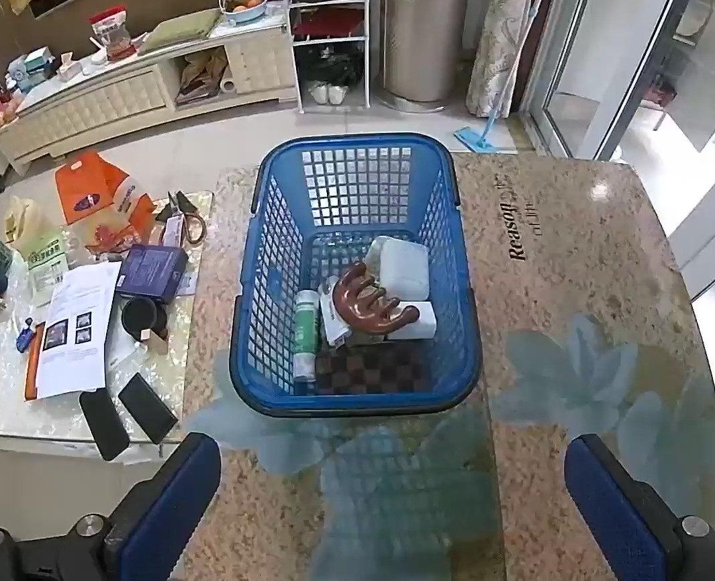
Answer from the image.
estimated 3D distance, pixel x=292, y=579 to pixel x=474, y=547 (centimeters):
17.5
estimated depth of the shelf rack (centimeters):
142.2
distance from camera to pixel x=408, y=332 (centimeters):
37.9
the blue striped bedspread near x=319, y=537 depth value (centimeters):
Not visible.
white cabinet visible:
Yep.
